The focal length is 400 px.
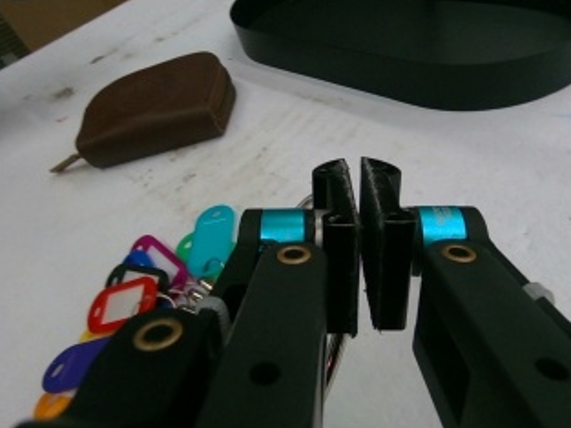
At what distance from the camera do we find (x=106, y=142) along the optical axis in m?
0.275

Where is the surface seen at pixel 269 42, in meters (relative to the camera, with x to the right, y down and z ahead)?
(-0.012, -0.130, 0.302)

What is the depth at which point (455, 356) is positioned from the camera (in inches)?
2.64

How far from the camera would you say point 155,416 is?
0.154 feet

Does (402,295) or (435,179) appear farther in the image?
(435,179)

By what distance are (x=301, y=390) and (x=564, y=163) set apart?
0.190m

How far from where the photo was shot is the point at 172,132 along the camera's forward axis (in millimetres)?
269

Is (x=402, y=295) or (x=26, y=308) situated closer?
(x=402, y=295)

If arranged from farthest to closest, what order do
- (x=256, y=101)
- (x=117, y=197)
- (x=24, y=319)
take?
1. (x=256, y=101)
2. (x=117, y=197)
3. (x=24, y=319)

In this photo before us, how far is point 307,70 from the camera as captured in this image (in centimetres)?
29.0

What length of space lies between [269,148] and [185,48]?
8.40 inches

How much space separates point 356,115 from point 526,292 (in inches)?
7.93

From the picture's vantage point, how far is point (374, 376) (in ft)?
0.466

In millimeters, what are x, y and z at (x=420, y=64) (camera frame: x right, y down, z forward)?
(75, -83, 214)

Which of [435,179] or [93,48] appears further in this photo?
[93,48]

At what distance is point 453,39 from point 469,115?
3.52 inches

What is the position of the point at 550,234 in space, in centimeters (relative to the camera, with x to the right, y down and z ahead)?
(11.1, 0.8, 15.6)

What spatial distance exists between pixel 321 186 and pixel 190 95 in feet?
0.623

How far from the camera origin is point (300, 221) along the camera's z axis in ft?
0.301

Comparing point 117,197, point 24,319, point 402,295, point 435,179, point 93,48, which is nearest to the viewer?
point 402,295

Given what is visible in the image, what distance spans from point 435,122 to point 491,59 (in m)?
0.071

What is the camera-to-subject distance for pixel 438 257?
72 mm

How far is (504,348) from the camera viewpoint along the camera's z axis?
0.051 meters
